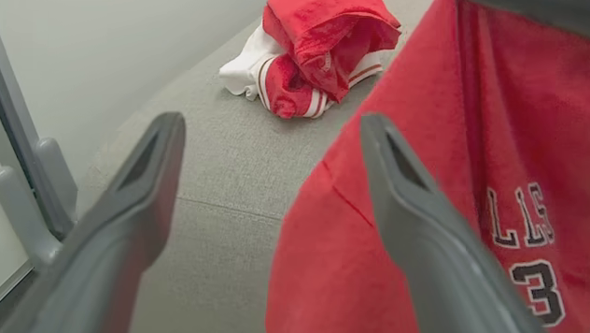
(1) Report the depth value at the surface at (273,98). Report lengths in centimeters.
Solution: 42.9 centimeters.
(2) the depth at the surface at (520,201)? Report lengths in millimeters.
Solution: 166 millimeters.
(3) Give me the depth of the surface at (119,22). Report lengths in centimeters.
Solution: 81.5 centimeters.
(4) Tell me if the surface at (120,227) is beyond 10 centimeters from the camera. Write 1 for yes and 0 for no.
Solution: 0
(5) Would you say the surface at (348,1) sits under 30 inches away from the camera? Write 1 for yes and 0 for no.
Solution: 1
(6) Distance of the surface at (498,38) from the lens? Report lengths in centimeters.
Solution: 14.9 centimeters.
